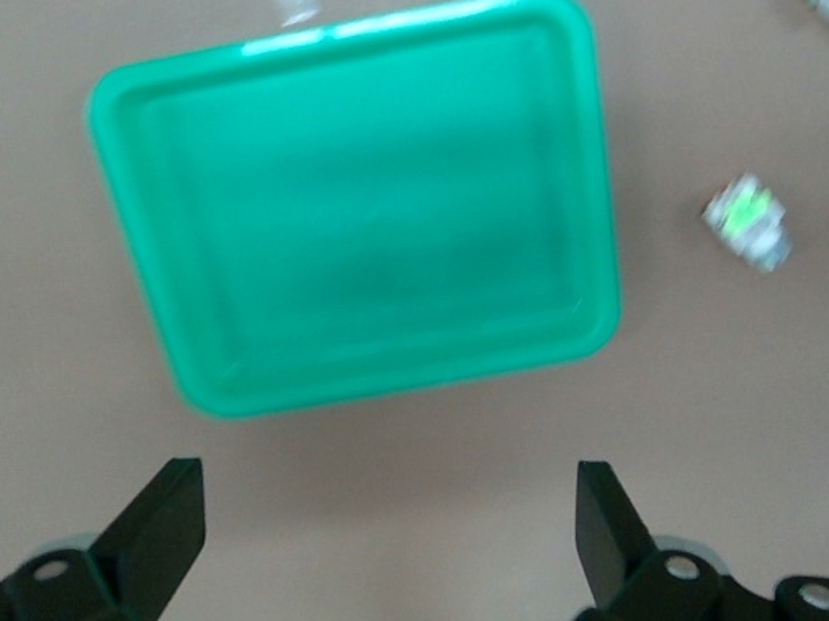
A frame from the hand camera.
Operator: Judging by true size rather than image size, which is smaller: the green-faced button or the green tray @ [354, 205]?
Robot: the green-faced button
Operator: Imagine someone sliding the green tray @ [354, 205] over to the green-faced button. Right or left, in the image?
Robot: right
